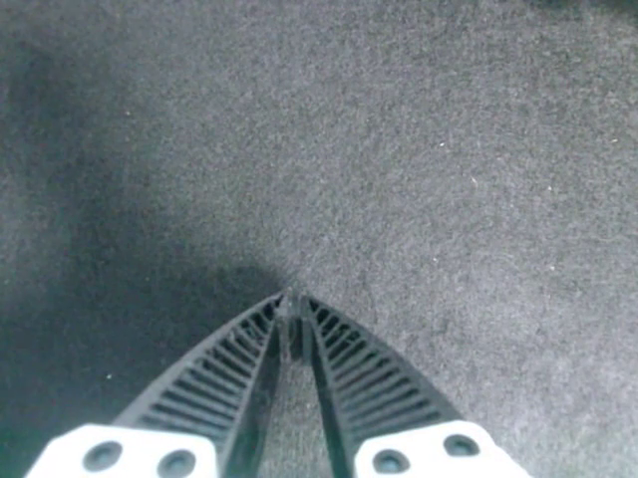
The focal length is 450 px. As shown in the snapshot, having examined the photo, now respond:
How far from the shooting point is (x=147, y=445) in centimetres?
7.6

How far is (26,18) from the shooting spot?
0.154 metres

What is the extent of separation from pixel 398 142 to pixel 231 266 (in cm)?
6.7

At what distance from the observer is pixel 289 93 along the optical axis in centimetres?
15.0

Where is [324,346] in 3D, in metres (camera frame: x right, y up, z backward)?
(0.003, -0.027, -0.107)

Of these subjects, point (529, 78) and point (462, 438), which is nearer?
point (462, 438)

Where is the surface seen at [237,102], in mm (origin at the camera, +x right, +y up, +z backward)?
(-25, 43, -149)

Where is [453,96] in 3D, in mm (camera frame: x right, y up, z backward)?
(46, 45, -149)

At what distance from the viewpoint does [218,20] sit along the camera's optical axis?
153mm

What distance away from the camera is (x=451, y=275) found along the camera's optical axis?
0.142 metres

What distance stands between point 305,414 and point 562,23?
152mm

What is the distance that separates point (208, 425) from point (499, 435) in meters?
0.093

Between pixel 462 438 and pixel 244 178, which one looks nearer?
pixel 462 438

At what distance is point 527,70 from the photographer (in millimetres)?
150

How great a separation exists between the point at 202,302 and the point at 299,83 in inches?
3.06

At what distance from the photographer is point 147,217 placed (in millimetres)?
144

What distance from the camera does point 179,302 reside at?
5.52 inches

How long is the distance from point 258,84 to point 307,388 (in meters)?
0.098

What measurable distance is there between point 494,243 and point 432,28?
0.075m

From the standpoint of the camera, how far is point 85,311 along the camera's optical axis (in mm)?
140

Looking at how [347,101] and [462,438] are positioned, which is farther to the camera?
[347,101]
